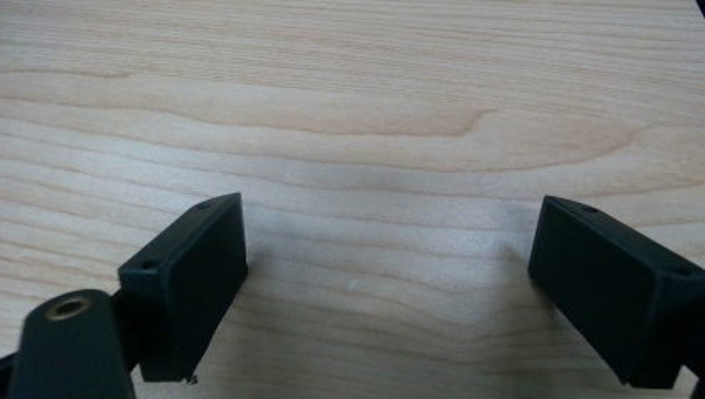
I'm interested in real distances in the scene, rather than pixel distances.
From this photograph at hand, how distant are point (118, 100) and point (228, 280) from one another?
3.93 inches

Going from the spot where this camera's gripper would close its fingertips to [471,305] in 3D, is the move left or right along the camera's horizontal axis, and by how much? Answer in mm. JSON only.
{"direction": "right", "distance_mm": 26}

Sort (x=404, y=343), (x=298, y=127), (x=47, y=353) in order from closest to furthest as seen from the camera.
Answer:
(x=47, y=353)
(x=404, y=343)
(x=298, y=127)

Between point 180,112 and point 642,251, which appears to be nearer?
point 642,251

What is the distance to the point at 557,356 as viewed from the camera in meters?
0.100

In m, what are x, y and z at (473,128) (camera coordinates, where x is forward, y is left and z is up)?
(0.130, -0.044, 0.025)

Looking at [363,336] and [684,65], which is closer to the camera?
[363,336]

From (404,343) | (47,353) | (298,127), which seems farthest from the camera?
(298,127)

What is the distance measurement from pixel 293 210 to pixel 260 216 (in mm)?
11

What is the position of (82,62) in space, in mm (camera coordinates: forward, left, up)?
(148, 111, 56)

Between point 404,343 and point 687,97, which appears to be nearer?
point 404,343

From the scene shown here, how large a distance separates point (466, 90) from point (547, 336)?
0.089m

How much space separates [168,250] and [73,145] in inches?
3.91

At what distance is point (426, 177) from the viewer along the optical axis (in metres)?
0.122

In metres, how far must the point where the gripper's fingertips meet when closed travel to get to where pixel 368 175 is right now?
0.018

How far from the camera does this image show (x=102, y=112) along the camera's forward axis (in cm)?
13.7

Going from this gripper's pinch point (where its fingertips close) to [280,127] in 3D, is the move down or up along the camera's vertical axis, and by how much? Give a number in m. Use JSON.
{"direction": "up", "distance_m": 0.033}

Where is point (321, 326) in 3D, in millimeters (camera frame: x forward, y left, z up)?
(104, 9, -37)

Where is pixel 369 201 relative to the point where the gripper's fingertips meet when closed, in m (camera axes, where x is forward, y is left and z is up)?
(0.007, 0.003, 0.006)

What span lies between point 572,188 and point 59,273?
168mm

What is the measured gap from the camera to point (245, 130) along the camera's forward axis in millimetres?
131

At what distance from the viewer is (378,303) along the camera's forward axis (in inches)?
4.18

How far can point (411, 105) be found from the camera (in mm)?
134

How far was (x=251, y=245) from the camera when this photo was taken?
0.114 metres

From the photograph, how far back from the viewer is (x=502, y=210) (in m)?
0.117

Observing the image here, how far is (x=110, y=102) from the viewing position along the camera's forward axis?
13.9cm

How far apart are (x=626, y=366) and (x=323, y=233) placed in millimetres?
80
